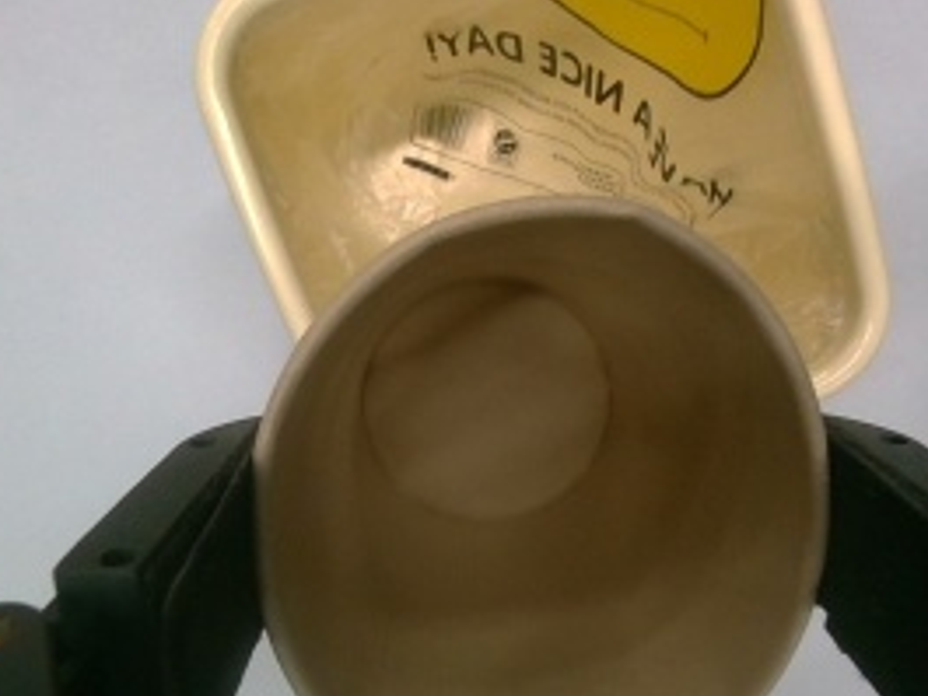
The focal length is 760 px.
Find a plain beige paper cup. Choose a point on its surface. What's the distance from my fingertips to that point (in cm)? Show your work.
Where the fingertips would meet: pixel (530, 467), depth ≈ 11.4 cm
Plain beige paper cup: pixel (541, 456), depth ≈ 16.5 cm
Forward = object depth − fingertip depth = 16.5 − 11.4 = 5.1 cm
Right of the fingertips ≈ 0.7 cm
Down from the fingertips ≈ 0.1 cm
Total distance = √(forward² + right² + down²) = √(5.1² + 0.7² + 0.1²) = 5.1 cm
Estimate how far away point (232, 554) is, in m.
0.079
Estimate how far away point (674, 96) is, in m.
0.251
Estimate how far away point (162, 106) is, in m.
0.316
